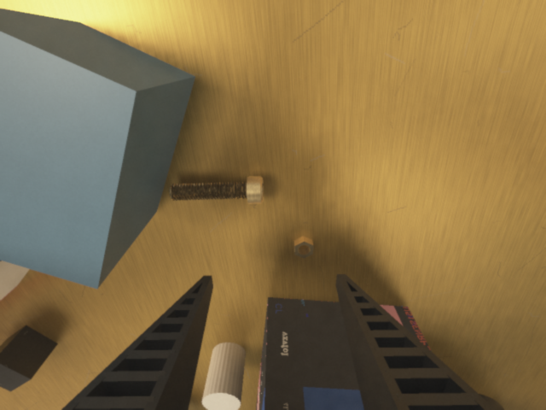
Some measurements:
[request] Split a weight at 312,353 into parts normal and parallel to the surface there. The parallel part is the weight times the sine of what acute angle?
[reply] 90°
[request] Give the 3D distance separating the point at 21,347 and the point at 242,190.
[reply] 18.0cm
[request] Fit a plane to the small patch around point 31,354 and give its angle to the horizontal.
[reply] 90°
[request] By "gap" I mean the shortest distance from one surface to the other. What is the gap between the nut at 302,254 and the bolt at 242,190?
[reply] 3.1cm
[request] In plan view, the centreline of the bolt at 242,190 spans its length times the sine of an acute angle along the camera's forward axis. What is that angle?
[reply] 2°
